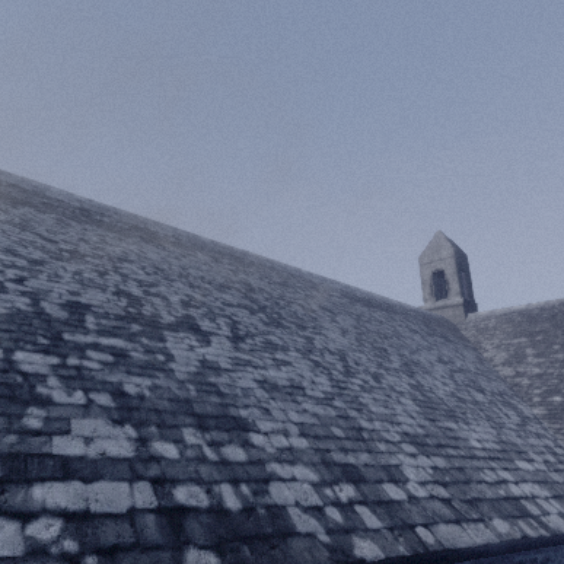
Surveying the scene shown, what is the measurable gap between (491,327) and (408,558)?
14.9 m

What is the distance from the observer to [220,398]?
6.18 metres

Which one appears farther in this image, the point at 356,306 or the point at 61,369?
the point at 356,306

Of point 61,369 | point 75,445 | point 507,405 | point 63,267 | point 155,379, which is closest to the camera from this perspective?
point 75,445

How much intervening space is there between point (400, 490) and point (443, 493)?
958 mm

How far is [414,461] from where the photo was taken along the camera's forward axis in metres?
7.64

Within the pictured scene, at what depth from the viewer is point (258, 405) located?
21.5 feet

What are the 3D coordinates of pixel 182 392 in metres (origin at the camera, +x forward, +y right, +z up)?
(5.82, -1.26, -1.36)

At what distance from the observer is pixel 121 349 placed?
5.98 m

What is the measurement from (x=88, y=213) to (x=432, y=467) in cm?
845

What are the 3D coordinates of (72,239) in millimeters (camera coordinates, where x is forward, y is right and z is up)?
(8548, -4099, 817)

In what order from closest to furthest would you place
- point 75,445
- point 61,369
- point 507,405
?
1. point 75,445
2. point 61,369
3. point 507,405

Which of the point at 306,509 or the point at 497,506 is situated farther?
the point at 497,506

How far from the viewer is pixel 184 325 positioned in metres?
7.58

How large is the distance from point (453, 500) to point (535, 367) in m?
9.95

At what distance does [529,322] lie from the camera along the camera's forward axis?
18.0m

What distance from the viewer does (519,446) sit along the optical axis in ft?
35.7

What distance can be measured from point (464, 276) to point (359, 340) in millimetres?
11758

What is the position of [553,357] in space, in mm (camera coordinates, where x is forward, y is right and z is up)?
(15747, 8028, -2197)

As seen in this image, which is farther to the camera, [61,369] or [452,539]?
[452,539]

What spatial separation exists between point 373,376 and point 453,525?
3568 millimetres

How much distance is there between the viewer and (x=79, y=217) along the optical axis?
993cm

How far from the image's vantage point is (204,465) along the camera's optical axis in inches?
194
